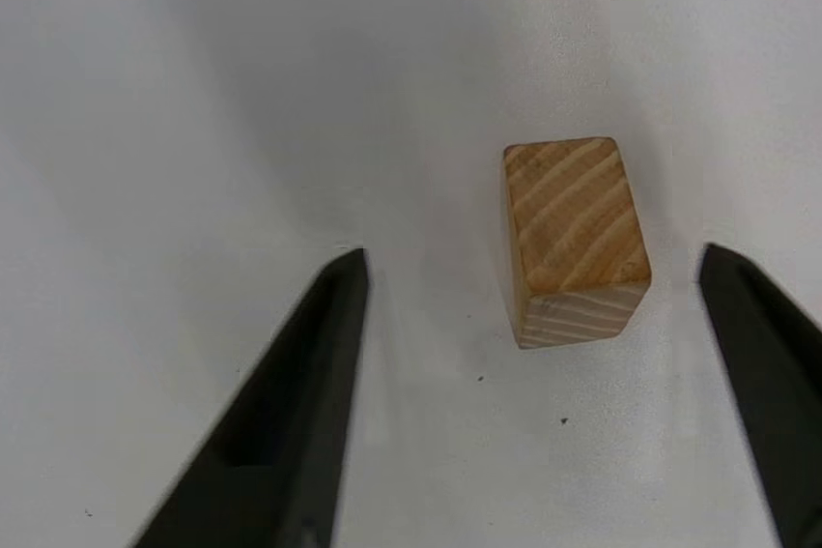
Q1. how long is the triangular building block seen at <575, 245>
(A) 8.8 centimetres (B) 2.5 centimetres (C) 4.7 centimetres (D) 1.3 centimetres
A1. (C) 4.7 centimetres

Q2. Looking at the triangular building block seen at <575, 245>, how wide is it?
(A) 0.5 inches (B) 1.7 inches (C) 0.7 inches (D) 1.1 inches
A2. (D) 1.1 inches

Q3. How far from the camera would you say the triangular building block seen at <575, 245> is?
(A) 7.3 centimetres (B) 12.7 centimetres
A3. (B) 12.7 centimetres

